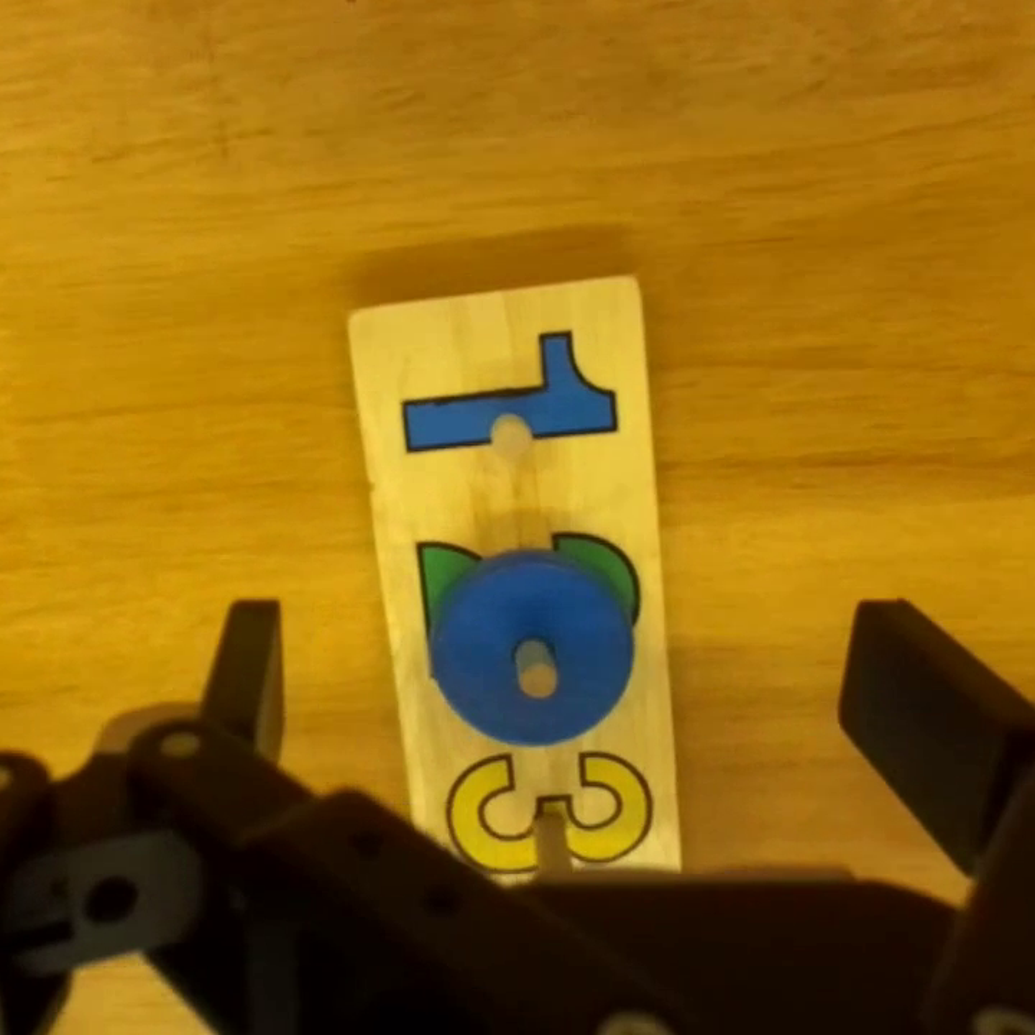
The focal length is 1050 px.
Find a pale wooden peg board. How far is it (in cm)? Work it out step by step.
Pixel: (446, 347)
Endpoints: (492, 293), (544, 793)
Span in the image = √((544 − 492)² + (793 − 293)²) = 503 px
Physical span ≈ 10.2 cm
Depth = focal length × physical span ÷ span in the image = 1050 × 10.2 ÷ 503 = 21.3 cm
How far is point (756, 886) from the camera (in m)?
0.10
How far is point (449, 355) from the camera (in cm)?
19.9
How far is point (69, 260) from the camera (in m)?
0.21
